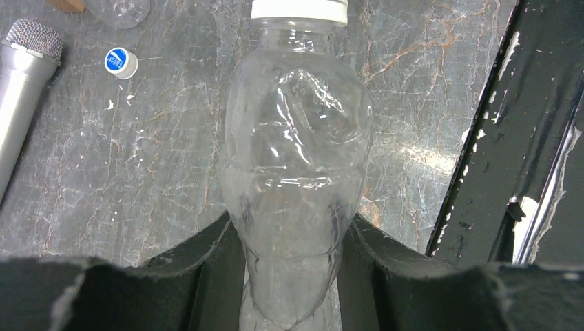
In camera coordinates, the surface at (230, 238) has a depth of 97 mm.
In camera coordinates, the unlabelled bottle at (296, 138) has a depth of 84 mm.
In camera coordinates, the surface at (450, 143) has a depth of 253 mm.
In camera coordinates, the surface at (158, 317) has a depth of 54 mm.
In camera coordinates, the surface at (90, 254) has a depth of 307 mm.
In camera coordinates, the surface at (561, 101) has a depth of 239 mm.
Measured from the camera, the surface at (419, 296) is 49 mm away.
